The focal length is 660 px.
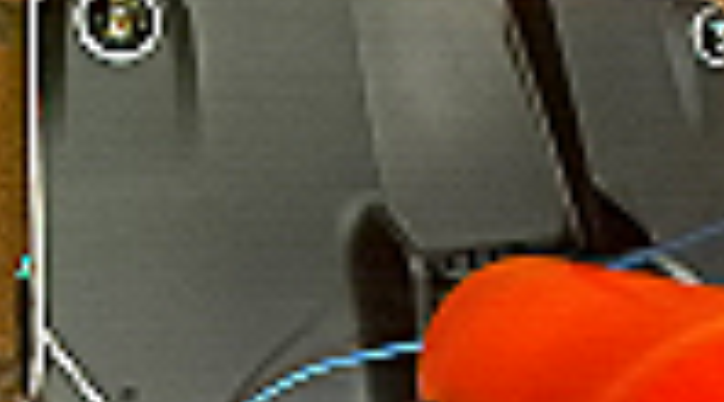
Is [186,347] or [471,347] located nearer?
[471,347]

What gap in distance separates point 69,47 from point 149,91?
5.7cm

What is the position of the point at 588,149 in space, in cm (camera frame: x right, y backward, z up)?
(19.2, -56.9, 4.4)

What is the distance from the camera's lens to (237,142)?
44.0cm

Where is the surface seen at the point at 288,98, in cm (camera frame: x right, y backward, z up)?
(-5.2, -46.1, 7.2)

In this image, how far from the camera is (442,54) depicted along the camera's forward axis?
0.542 meters

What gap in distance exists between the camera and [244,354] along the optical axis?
1.338 feet

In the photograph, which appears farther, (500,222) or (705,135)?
(705,135)

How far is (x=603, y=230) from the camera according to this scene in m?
0.567

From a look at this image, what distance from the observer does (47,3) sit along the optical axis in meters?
0.407

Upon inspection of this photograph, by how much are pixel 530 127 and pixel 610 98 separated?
3.42 inches

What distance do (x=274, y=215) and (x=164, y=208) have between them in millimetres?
70

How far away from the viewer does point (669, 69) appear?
0.620 m

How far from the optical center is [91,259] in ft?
1.286

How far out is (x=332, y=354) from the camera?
0.423 metres

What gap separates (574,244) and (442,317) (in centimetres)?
39.6

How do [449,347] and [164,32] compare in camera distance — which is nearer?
[449,347]

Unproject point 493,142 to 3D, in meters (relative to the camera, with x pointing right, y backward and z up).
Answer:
(0.107, -0.543, 0.048)

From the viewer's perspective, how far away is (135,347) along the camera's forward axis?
0.388 metres

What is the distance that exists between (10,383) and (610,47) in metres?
0.636

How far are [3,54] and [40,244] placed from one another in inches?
13.99

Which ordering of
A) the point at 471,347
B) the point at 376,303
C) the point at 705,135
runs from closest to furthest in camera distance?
the point at 471,347
the point at 376,303
the point at 705,135

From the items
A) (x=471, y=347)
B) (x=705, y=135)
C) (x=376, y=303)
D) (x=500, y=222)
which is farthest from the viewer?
(x=705, y=135)
